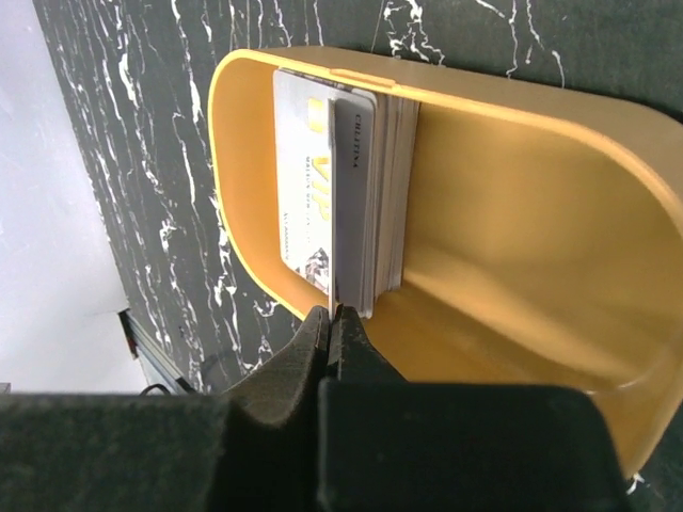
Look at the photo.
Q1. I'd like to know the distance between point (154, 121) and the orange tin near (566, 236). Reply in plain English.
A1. About 335mm apart.

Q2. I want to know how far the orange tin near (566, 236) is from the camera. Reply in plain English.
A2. The camera is 134mm from the orange tin near (566, 236).

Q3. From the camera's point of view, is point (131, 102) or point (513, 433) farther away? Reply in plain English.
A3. Point (131, 102), it's more distant.

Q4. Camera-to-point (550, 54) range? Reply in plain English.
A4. About 126mm.

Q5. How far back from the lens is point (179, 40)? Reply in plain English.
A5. Somewhere near 292mm.

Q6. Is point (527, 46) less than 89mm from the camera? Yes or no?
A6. No

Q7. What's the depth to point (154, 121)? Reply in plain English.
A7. Looks like 371mm.

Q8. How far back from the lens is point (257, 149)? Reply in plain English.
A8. It's roughly 216mm from the lens.

